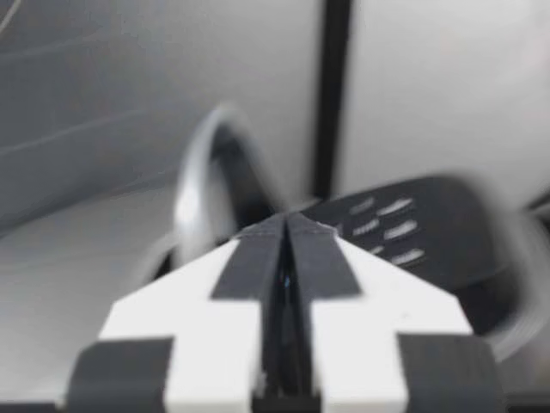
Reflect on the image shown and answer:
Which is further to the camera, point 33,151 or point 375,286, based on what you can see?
point 33,151

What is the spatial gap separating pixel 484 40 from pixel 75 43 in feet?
1.208

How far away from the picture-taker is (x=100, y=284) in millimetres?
269

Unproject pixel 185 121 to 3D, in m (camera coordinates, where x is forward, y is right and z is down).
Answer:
(0.381, -0.074, -0.057)

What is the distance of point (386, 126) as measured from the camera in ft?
1.619

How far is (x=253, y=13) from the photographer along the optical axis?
14.22 inches

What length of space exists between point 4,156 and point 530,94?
1.738 ft

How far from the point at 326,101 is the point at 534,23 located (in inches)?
10.54

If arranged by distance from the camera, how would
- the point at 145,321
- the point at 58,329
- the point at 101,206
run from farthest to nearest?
the point at 101,206 > the point at 58,329 > the point at 145,321

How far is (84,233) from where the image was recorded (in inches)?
12.19

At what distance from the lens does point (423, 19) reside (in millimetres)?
450

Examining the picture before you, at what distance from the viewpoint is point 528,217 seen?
722 millimetres

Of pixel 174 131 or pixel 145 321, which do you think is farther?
pixel 174 131

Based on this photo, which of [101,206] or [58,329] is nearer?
[58,329]

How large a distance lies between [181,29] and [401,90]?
216 millimetres

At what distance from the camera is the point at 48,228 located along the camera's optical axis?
31.9 cm

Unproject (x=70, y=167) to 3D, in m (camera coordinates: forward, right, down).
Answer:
(0.350, -0.142, -0.023)

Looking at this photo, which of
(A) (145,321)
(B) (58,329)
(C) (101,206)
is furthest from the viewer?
(C) (101,206)

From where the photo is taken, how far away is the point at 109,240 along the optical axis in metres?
0.301

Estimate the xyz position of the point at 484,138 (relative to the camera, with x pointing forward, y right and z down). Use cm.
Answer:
(60.3, 21.1, -7.1)

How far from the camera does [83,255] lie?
0.956 feet

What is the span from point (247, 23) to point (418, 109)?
20.9cm

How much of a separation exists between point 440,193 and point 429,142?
31.5 cm
